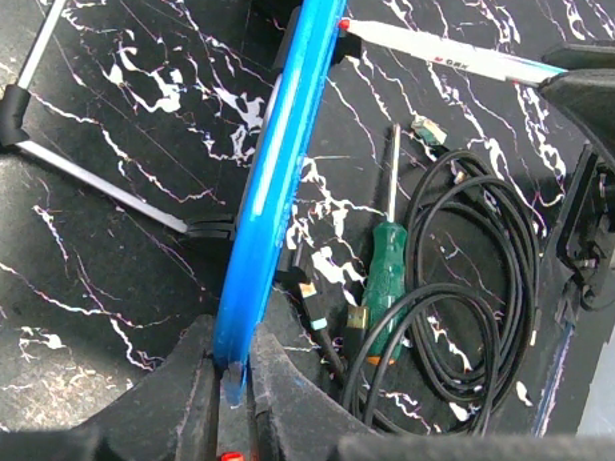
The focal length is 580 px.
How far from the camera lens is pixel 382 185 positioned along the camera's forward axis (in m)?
0.391

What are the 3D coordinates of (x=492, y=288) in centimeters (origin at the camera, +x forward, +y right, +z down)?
(45.9, 14.1, 4.5)

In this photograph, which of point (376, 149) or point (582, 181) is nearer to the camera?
point (376, 149)

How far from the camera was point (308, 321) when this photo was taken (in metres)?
0.334

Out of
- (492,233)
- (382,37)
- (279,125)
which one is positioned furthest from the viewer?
(492,233)

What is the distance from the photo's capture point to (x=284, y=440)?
0.232 feet

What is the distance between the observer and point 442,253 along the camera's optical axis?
1.391ft

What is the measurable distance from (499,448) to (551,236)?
527 mm

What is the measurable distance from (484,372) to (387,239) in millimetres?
140

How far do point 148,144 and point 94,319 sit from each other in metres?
0.090

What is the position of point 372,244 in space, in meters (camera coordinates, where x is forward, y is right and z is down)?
(0.378, 0.041, 0.009)

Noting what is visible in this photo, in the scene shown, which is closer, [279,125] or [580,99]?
[279,125]

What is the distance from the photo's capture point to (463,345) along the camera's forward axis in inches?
16.73

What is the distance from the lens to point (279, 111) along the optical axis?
0.095 metres

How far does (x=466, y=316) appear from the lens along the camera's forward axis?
16.94 inches

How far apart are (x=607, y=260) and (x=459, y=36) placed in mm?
265

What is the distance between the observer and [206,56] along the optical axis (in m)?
0.312

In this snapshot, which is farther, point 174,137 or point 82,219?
point 174,137

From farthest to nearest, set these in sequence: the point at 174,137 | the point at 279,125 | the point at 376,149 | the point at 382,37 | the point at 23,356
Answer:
the point at 376,149
the point at 174,137
the point at 382,37
the point at 23,356
the point at 279,125

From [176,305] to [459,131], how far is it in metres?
0.272

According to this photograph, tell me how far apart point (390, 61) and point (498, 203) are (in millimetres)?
143

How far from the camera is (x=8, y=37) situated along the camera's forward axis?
24.3 cm

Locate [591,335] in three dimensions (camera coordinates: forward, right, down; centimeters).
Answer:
(55.1, 25.7, 9.6)
